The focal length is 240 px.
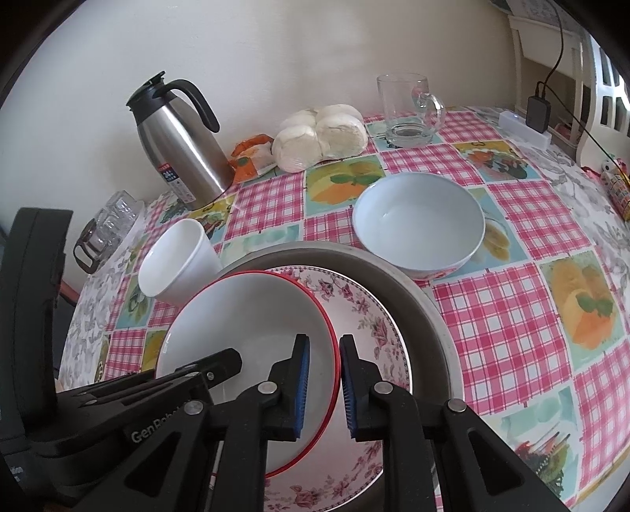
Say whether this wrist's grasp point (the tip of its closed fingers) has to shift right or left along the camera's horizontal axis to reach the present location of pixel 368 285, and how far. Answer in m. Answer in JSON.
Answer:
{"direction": "right", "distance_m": 0.032}

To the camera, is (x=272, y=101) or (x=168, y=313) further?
(x=272, y=101)

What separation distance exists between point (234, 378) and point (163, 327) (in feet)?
0.647

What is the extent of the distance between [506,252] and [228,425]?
266 mm

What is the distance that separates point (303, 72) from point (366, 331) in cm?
52.8

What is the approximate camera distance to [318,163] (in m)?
0.360

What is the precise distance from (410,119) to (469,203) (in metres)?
0.211

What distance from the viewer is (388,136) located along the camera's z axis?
0.346m

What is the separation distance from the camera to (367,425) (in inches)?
2.53

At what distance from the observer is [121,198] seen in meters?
0.471

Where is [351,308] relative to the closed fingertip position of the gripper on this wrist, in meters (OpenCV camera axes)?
(0.021, -0.015, 0.036)

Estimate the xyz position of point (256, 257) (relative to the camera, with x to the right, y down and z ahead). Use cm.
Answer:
(-5.4, -1.7, 20.2)

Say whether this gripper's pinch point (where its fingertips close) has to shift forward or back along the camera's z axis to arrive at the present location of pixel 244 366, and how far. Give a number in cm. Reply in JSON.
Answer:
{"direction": "forward", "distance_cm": 2.7}

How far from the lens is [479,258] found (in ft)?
0.658

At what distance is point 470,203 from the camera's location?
0.177m

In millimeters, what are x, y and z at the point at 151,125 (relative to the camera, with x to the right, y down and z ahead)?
(-285, -258, 273)

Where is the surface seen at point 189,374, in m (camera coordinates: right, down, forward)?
(-0.069, 0.051, 0.108)

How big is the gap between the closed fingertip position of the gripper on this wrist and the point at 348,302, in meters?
0.046

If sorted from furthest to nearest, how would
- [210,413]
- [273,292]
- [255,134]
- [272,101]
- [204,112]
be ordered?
[255,134] > [272,101] > [204,112] > [273,292] > [210,413]

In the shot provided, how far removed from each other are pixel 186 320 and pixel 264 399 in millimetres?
97

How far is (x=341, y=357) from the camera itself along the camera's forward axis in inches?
4.02

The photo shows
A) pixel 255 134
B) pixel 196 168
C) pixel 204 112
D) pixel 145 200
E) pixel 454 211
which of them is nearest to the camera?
pixel 454 211

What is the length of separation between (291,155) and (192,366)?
0.322m

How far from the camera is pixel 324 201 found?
30.6 centimetres

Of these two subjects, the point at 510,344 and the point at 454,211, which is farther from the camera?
the point at 454,211

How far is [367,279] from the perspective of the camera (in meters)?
0.160

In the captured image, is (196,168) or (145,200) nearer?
(196,168)
